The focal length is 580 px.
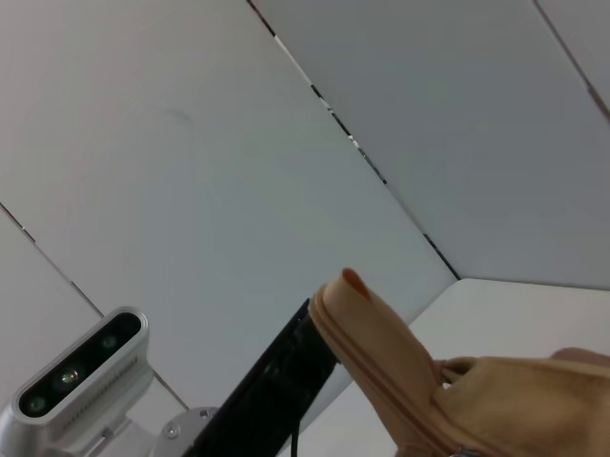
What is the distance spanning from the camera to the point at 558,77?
1.498ft

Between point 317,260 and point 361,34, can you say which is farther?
point 317,260

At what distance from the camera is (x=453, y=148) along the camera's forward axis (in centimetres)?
64.5

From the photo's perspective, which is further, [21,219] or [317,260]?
[317,260]

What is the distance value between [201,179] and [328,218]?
18.7 cm

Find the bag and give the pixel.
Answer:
[381,353]

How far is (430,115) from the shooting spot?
0.640m

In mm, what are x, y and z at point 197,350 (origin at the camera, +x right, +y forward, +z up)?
(-150, 765, -160)

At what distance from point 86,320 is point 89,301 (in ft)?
0.078

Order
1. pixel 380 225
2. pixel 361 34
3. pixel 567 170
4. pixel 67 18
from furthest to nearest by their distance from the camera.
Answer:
1. pixel 380 225
2. pixel 67 18
3. pixel 361 34
4. pixel 567 170

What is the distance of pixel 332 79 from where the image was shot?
77.4 cm

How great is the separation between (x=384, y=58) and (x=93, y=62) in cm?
36.8

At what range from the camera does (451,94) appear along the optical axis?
0.582 m

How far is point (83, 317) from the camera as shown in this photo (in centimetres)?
72.3

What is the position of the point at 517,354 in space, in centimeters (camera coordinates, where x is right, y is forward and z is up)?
(21.1, 59.7, -12.8)

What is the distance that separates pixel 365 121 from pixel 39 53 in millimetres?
416

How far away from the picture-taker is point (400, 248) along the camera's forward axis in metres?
0.856

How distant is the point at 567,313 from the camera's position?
600 mm
